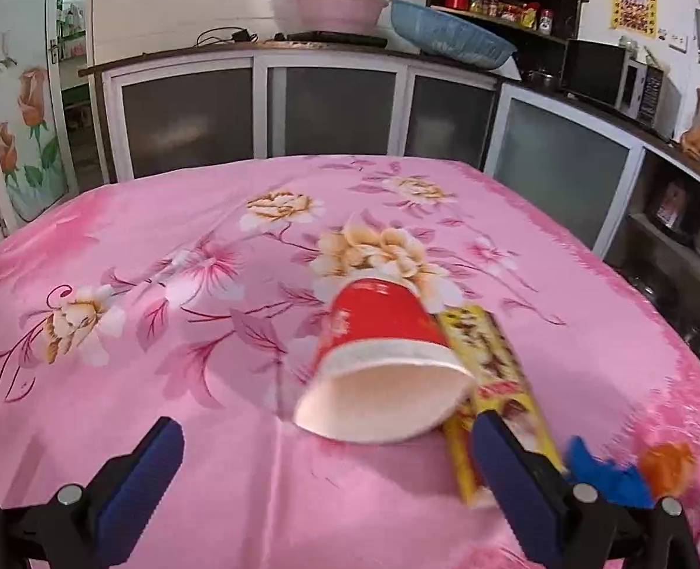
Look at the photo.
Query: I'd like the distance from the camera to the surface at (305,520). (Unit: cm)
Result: 13.9
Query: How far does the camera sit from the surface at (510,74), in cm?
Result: 148.8
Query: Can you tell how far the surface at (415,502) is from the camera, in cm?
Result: 15.1
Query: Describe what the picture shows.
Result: A gripper is over a table with a pink floral cloth, on which are a red and white paper cup, a yellow packet and small blue and orange items, with cabinets and a microwave behind.
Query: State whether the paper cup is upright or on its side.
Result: On its side
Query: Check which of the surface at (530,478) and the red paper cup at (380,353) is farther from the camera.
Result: red paper cup at (380,353)
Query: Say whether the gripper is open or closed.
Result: The gripper is open, with its two fingers spread apart.
